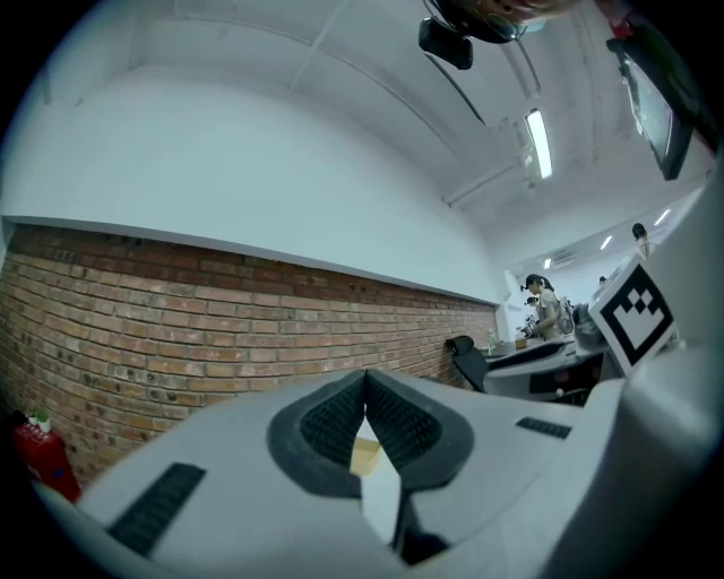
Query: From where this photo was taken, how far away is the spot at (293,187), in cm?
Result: Roughly 71.3 centimetres
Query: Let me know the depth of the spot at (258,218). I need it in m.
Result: Roughly 0.584 metres
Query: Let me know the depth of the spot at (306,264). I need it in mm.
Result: Roughly 738 millimetres
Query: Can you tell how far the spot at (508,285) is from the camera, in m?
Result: Roughly 2.625 metres
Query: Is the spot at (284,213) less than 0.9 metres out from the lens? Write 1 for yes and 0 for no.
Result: 1
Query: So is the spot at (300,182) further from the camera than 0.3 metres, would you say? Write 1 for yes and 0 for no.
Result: 1
